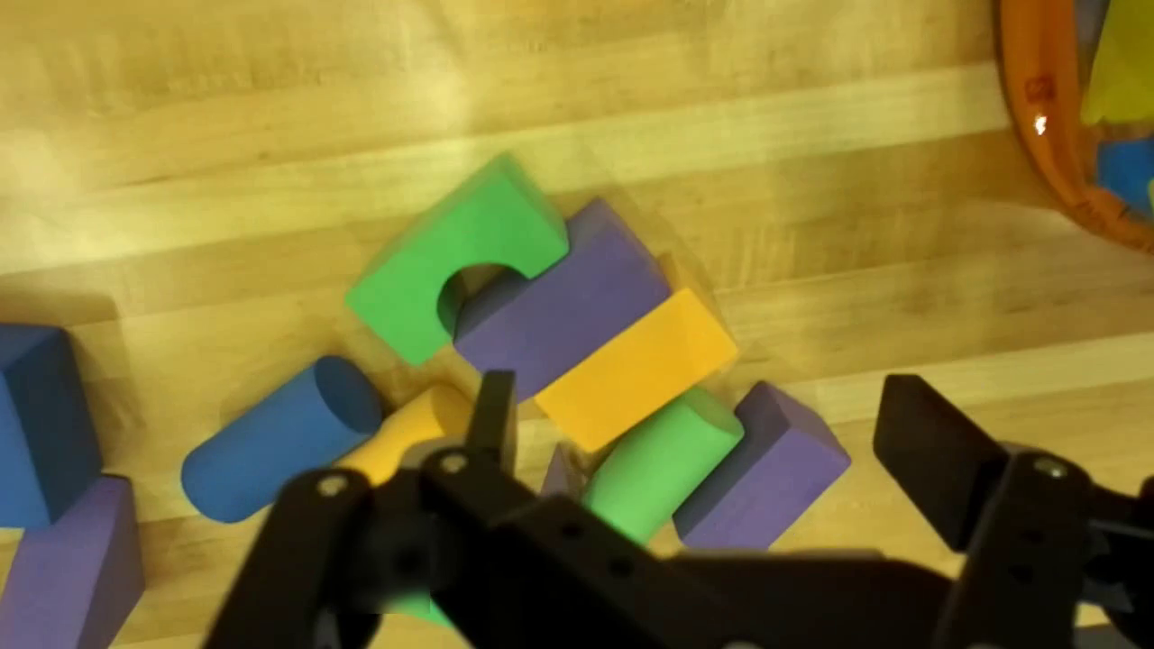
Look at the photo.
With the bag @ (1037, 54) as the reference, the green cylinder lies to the left in the picture.
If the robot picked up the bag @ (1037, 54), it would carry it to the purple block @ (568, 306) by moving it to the left in the frame.
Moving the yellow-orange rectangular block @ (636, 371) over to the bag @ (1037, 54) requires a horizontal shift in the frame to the right.
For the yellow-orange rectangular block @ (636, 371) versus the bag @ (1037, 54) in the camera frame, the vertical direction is down.
